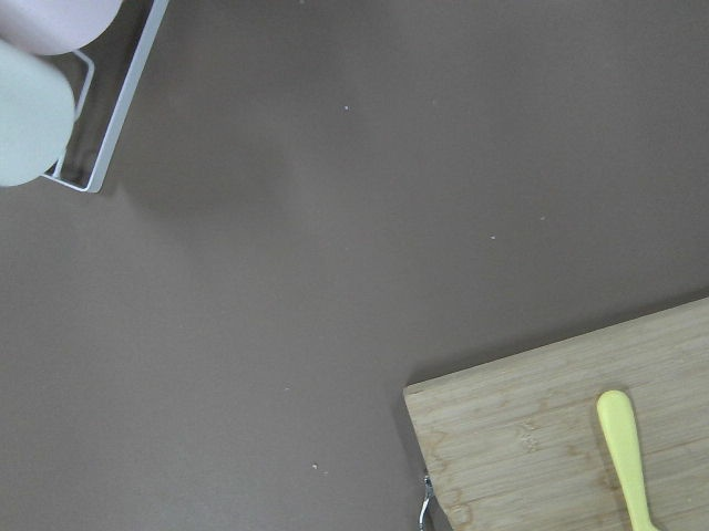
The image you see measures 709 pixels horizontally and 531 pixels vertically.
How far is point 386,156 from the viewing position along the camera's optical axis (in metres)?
0.36

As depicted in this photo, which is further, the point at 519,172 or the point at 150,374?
the point at 150,374

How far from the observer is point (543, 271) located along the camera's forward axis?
1.177ft

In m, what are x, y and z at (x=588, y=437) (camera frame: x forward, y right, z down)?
(0.347, 0.158, 0.114)

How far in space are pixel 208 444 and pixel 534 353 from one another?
243 millimetres

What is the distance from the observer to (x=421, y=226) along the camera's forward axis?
362 millimetres

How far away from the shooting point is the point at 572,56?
34.9cm

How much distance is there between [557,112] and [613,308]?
140 millimetres

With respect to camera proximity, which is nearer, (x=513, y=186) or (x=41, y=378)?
(x=513, y=186)

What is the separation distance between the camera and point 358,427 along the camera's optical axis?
37.3 centimetres

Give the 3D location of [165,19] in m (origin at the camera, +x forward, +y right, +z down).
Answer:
(0.364, -0.134, -0.177)

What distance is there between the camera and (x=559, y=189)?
35.5 centimetres

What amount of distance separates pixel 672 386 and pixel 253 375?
0.29 meters

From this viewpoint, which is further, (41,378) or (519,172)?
(41,378)

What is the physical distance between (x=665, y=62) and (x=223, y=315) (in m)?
0.35

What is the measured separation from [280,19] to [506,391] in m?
0.30

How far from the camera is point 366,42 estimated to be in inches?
14.06

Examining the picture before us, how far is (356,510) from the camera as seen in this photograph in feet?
1.24

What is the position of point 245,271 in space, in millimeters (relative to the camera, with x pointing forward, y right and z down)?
(372, -79, 2)

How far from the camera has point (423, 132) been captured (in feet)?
1.18

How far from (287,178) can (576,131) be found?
202 mm
